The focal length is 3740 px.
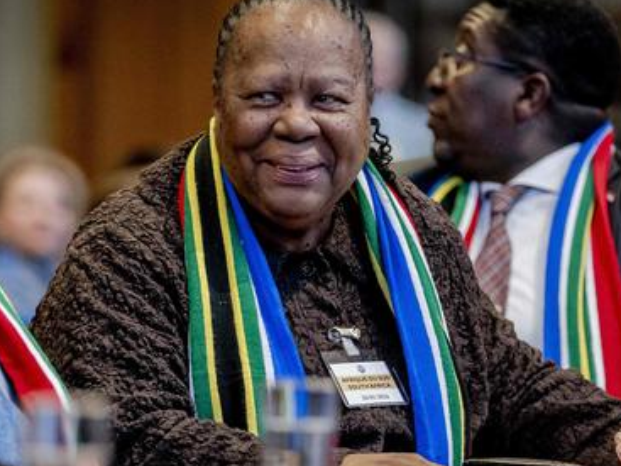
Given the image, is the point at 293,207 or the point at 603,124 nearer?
the point at 293,207

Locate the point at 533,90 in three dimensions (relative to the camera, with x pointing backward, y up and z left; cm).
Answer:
(-925, 35, -55)

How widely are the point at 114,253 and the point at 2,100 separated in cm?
1171

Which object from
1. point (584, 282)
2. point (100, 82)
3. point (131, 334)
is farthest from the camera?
point (100, 82)

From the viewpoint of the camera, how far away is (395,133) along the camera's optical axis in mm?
14195

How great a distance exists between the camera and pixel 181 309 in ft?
21.4

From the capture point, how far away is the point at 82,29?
18338 mm

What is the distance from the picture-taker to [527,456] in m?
7.58

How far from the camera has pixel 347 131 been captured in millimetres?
6851

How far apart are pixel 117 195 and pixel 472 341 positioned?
0.87 m

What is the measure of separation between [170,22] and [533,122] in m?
8.99

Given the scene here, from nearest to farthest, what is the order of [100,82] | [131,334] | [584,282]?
1. [131,334]
2. [584,282]
3. [100,82]

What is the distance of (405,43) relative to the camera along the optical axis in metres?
17.5

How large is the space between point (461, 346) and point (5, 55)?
10978 millimetres

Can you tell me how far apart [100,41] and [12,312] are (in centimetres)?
1216

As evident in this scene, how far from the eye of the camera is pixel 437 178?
9360mm

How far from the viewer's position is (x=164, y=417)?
20.1 feet

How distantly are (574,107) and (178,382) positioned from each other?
126 inches

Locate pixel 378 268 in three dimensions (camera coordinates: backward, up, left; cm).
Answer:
(-709, -7, -13)

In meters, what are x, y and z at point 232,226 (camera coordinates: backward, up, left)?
(-6.78, 0.01, 0.14)

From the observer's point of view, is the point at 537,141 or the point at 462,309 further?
the point at 537,141

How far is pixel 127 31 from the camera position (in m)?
18.3
